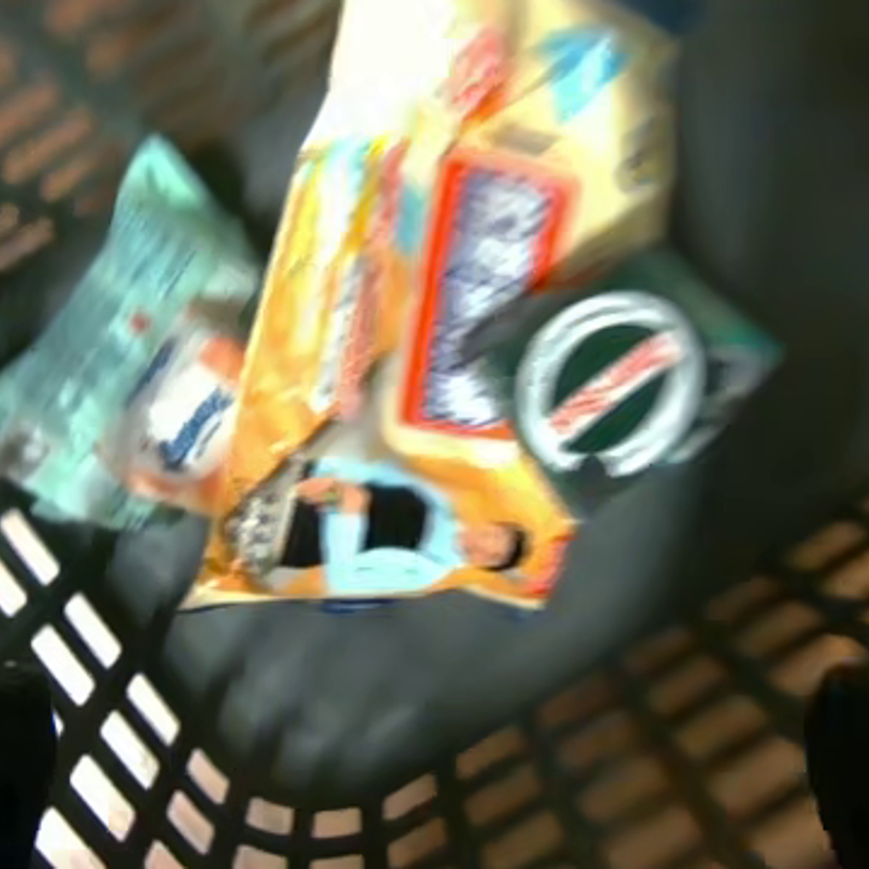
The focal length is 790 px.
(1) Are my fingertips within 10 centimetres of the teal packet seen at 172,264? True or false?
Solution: false
